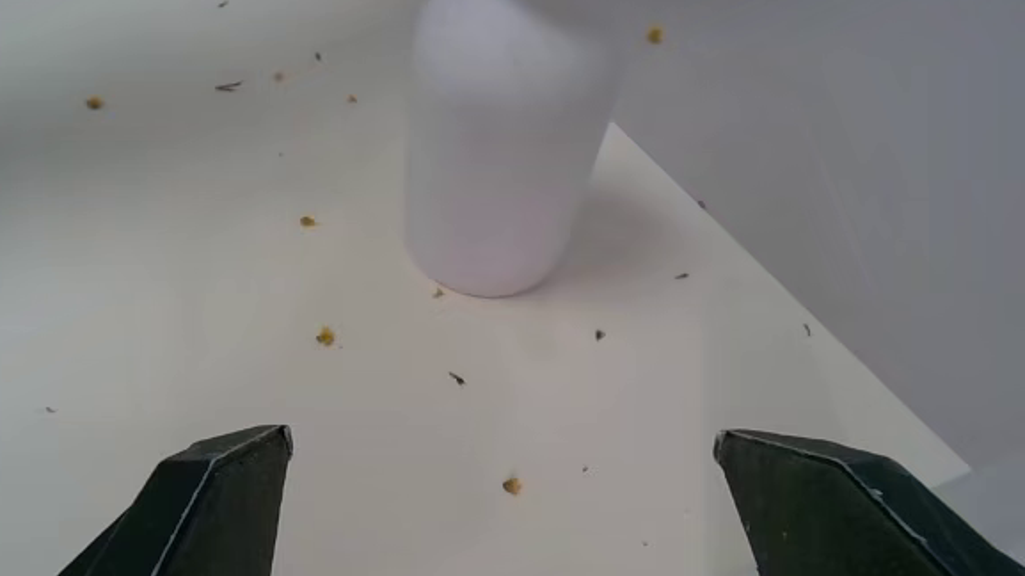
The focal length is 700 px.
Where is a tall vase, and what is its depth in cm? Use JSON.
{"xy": [521, 45], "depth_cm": 22.6}
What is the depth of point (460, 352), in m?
0.305
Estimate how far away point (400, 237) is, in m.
0.334
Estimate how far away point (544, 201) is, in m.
0.273
